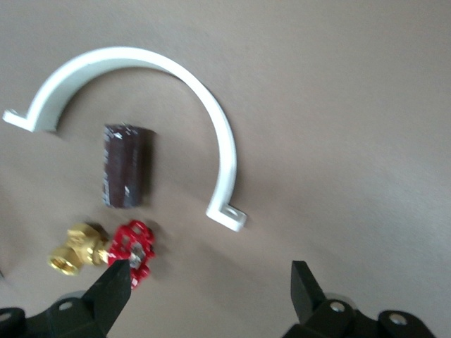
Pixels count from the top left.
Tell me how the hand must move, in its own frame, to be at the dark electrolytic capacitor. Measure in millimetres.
left by 65 mm, up by 63 mm, forward by 44 mm

